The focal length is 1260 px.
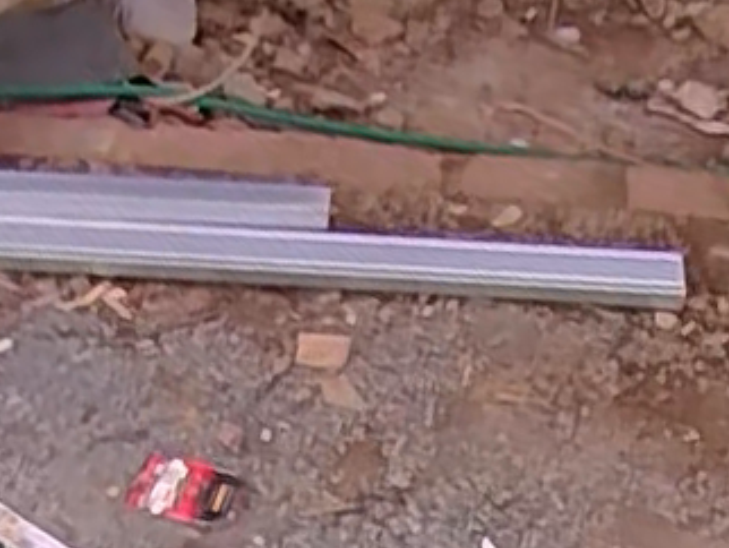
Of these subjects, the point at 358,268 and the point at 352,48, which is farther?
the point at 352,48

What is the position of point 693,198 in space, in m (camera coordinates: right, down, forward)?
(0.460, -0.106, 1.747)

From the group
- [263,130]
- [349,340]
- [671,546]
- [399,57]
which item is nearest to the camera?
[671,546]

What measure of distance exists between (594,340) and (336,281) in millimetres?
333

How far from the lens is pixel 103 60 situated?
5.991 feet

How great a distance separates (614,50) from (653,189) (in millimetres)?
411

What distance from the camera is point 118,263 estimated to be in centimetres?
156.7

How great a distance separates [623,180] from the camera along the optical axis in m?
1.73

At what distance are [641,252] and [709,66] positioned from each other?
591 millimetres

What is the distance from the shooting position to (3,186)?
162.2cm

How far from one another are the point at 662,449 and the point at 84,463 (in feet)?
2.18

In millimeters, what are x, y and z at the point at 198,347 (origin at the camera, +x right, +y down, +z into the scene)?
(-199, 88, 1514)

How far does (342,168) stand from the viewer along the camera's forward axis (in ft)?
5.48

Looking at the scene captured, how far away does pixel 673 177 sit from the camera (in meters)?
1.77

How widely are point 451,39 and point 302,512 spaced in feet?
2.87

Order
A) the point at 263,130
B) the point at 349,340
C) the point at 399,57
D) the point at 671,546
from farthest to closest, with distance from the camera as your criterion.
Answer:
the point at 399,57 → the point at 263,130 → the point at 349,340 → the point at 671,546

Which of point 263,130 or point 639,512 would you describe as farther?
point 263,130

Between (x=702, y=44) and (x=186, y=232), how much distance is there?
3.268 ft

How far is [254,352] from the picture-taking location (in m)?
1.51

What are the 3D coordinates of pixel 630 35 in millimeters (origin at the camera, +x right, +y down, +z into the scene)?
(442, -397, 2090)

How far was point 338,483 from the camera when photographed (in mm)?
1403

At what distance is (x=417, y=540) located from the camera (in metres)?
1.37

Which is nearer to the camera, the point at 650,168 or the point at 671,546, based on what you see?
the point at 671,546
